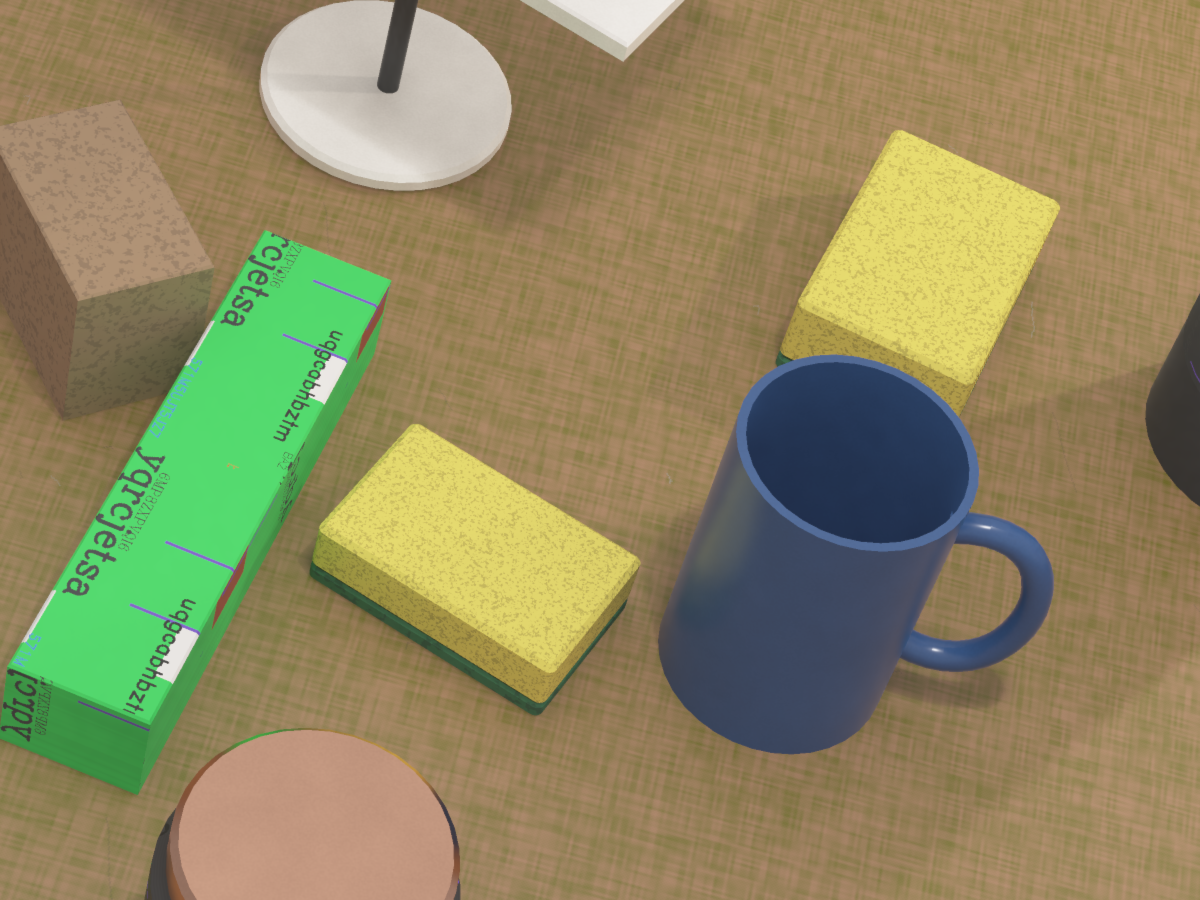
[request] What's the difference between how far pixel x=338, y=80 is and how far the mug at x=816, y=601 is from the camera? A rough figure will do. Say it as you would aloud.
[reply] One hundred ninety-six millimetres
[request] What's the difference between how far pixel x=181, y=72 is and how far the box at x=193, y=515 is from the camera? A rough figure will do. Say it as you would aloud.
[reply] One hundred seventy millimetres
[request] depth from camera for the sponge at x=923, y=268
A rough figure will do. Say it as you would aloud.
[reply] One thousand one hundred forty-five millimetres
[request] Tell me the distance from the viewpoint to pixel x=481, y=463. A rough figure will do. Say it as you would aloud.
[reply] One thousand sixty-two millimetres
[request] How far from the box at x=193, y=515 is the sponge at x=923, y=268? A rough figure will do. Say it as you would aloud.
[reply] Two hundred eighty-three millimetres
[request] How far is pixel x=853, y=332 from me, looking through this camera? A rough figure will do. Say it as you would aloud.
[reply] One thousand one hundred twenty-two millimetres
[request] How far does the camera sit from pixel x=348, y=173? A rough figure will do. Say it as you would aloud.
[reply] One thousand one hundred fifty-eight millimetres
